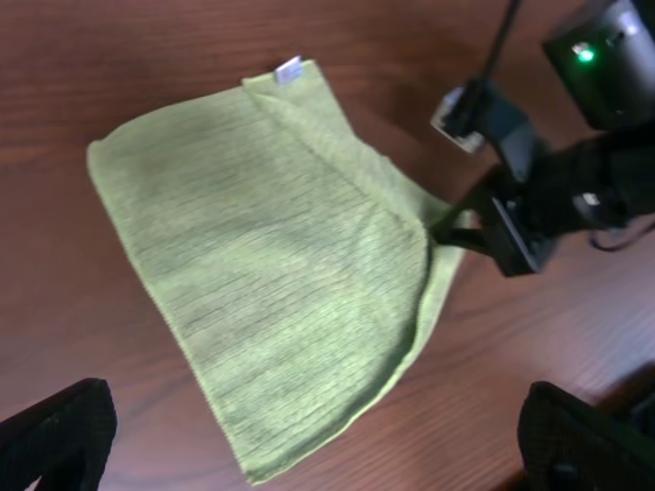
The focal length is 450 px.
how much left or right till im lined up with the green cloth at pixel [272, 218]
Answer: Left by 1.3 inches.
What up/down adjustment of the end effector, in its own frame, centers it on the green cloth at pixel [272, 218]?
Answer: Down by 2.7 inches.
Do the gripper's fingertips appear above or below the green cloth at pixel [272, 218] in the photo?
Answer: Below.
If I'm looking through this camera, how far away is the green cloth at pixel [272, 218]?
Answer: Around 14.5 inches.
